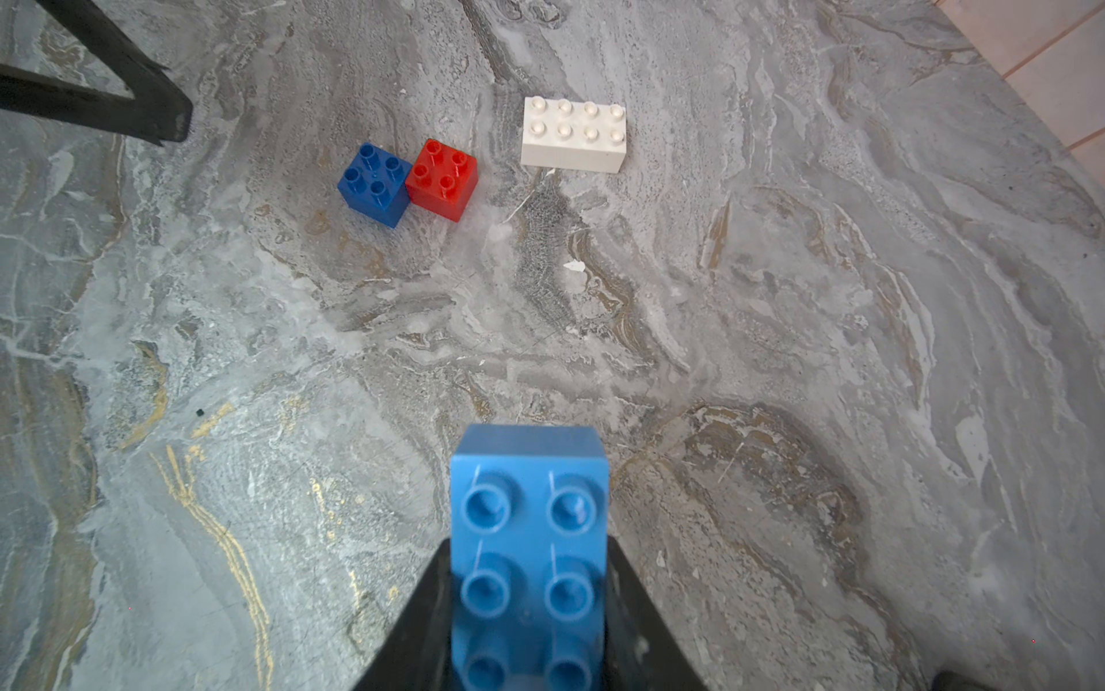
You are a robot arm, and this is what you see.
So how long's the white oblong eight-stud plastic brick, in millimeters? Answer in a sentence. It comes to about 63 millimetres.
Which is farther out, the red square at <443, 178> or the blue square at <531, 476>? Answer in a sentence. The red square is farther.
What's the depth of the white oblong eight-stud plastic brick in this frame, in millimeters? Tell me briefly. Estimated at 238 millimetres.
